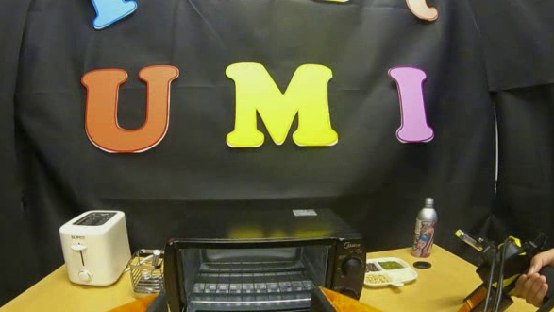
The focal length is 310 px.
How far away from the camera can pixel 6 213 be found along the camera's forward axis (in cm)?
57.6

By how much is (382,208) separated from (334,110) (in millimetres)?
370

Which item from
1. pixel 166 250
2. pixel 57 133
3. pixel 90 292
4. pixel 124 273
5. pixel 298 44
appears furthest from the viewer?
pixel 298 44

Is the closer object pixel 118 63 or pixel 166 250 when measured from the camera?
pixel 166 250

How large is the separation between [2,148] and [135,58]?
0.498 metres

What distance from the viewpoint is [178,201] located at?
797 millimetres

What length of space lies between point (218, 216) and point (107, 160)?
434mm

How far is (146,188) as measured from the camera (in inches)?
30.78

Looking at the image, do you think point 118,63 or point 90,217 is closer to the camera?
point 90,217

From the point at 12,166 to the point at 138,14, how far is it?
645mm

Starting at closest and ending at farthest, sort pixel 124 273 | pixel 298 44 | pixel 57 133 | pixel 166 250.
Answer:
pixel 166 250, pixel 124 273, pixel 57 133, pixel 298 44

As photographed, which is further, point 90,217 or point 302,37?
point 302,37

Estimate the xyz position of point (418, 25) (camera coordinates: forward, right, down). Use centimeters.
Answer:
(96.1, 55.1, -56.2)

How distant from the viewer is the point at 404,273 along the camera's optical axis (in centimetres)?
58.2

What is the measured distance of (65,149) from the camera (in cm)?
72.1

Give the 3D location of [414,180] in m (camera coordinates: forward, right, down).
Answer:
(0.904, 0.448, 0.083)

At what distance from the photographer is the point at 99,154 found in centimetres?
75.4

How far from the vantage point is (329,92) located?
2.928 feet

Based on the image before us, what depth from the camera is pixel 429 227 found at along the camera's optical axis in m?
0.681

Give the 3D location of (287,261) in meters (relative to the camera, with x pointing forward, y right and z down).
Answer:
(0.620, 0.027, 0.258)

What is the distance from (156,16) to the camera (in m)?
0.782

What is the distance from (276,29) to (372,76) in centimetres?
34.5

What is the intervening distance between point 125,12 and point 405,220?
1162 mm
